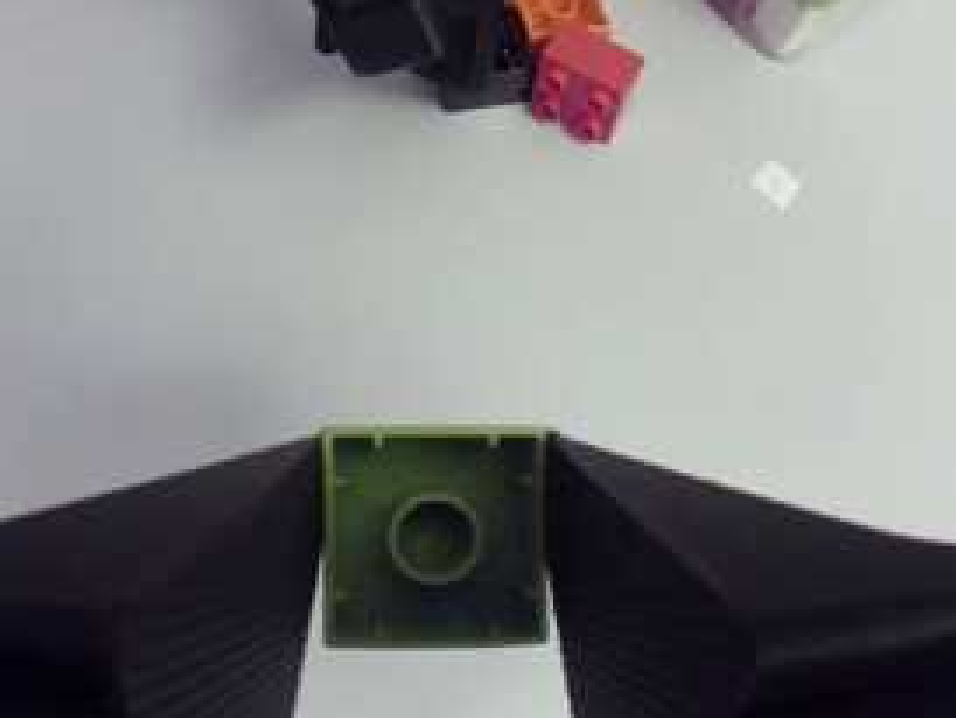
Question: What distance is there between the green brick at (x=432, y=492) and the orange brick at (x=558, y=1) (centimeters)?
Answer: 22.2

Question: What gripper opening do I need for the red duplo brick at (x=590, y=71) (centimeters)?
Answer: 3.0

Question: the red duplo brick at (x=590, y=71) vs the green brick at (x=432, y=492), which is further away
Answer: red duplo brick

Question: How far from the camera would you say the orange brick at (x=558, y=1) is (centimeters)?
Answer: 28.5

